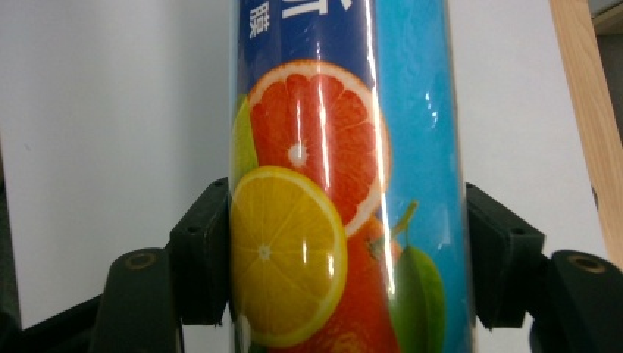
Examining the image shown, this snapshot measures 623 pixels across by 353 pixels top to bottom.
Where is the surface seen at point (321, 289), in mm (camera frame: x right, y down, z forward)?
(2, 22, 63)

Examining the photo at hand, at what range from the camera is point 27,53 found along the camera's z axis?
0.208 metres

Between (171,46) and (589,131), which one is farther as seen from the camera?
(589,131)

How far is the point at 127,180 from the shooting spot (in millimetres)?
214

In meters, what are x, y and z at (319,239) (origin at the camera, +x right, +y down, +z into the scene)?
(0.002, 0.013, 0.064)

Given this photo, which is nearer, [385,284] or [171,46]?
[385,284]

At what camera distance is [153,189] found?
0.217 m

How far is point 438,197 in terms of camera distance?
0.220 ft

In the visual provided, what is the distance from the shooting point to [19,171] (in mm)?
199

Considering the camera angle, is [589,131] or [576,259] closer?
[576,259]

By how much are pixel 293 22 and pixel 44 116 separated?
0.714 ft

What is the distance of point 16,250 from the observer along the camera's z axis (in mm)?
193

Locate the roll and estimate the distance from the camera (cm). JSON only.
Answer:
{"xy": [346, 183], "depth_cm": 6.4}

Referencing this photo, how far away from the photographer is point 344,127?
0.215 ft

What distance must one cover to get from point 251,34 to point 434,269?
65mm

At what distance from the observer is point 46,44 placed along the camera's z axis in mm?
212

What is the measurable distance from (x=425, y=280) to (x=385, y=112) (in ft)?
0.115

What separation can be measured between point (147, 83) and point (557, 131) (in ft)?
1.251
